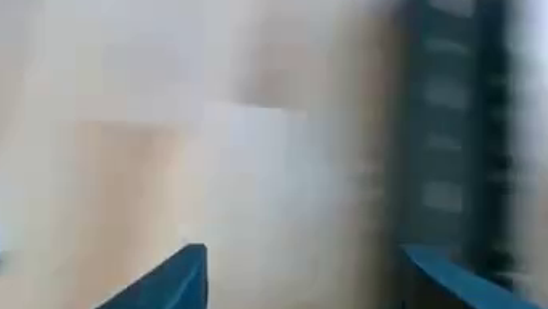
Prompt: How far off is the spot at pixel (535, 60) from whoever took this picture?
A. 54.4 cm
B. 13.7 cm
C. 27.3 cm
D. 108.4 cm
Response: C

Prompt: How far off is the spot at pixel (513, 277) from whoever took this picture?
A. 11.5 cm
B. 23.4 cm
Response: B

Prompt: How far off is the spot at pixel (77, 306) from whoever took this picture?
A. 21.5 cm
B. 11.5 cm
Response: A

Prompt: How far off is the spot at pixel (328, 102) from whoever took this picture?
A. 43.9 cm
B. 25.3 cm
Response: B

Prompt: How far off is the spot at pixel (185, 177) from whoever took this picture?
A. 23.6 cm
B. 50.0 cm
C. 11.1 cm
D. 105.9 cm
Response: A

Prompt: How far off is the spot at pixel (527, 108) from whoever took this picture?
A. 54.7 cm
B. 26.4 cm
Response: B

